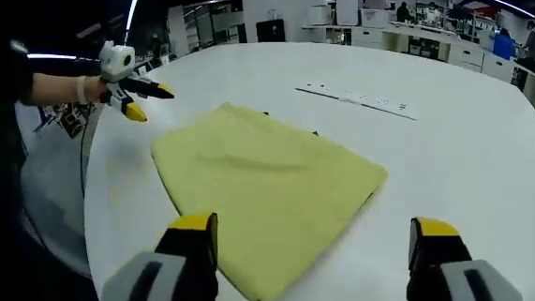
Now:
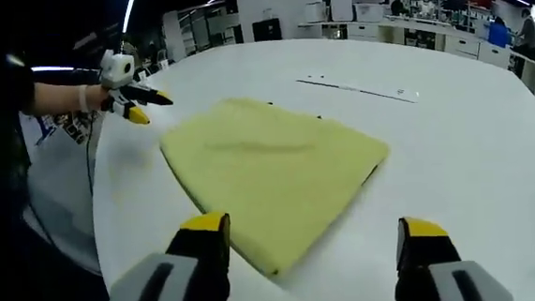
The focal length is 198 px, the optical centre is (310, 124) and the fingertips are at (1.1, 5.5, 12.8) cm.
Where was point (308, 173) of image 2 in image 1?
[300, 197]
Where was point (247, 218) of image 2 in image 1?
[235, 242]
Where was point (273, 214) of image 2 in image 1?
[261, 240]
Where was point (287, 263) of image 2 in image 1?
[272, 293]
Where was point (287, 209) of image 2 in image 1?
[275, 236]
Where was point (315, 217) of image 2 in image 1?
[304, 246]
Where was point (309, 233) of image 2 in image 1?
[297, 263]
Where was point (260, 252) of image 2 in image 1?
[245, 281]
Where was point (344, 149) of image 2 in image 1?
[339, 172]
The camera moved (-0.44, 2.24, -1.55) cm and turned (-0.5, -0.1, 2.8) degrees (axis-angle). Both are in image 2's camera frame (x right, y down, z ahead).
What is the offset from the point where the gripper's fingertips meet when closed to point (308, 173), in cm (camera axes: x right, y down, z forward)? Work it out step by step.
Same point in image 1: (300, 197)
Lens distortion: too large to triangulate
Estimated depth ~ 22.2 cm
Right of the camera = (x - centre x) * depth / focal length = (308 - 310) * 22.2 / 198 = -0.2 cm
Down from the camera = (y - centre y) * depth / focal length = (173 - 124) * 22.2 / 198 = 5.5 cm
Offset = (right, down, depth) - fingertips = (-0.2, 5.5, 22.2) - (1.1, 5.5, 12.8) = (-1.3, 0.0, 9.4) cm
Would closing now pinch that exact spot? no
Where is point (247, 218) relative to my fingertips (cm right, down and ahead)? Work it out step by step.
Same point in image 1: (235, 242)
Lens distortion: too large to triangulate
Estimated depth ~ 17.9 cm
Right of the camera ~ -6.4 cm
Down from the camera ~ 9.5 cm
Offset = (right, down, depth) - fingertips = (-6.4, 9.5, 17.9) - (1.1, 5.5, 12.8) = (-7.5, 4.0, 5.1) cm
Would closing now pinch that exact spot? no
